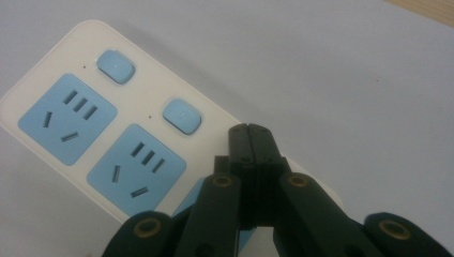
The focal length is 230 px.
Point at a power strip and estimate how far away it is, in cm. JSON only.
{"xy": [104, 114], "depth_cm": 11.0}
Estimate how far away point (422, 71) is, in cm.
15.9
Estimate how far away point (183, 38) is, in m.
0.153
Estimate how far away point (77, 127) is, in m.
0.109
